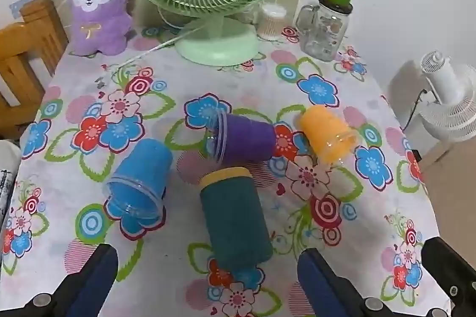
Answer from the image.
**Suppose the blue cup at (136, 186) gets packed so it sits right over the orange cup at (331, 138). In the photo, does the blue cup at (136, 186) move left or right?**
right

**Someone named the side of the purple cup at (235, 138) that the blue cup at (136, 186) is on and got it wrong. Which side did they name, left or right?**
right

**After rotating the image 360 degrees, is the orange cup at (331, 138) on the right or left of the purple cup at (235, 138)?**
right

